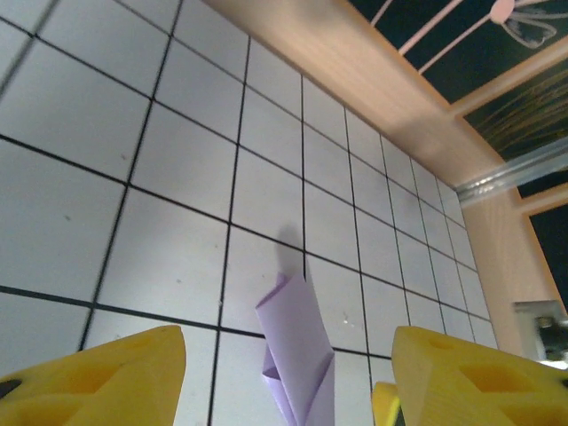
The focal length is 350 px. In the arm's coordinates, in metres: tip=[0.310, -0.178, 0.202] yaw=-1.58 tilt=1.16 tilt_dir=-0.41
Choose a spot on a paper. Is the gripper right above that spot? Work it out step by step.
Paper: at (298, 370)
Going straight down, the gripper lands at: (80, 389)
Offset right in the image ≈ 0.183 m
Offset up in the image ≈ 0.027 m
Image right, in the arm's axes = (cos(yaw), sin(yaw)) = (cos(-1.58), sin(-1.58)) = (-0.009, -1.000)
Image up, in the arm's axes = (-sin(yaw), cos(yaw)) = (1.000, -0.009)
Move = offset right × image right + offset up × image up = 0.183 × (-0.009, -1.000) + 0.027 × (1.000, -0.009) = (0.025, -0.183) m
New position = tip + move = (0.310, -0.178) + (0.025, -0.183) = (0.335, -0.361) m
Length of the move = √(0.025² + (-0.183)²) = 0.185 m
Lined up (within 0.02 m)? 0.185 ≥ 0.02, so no
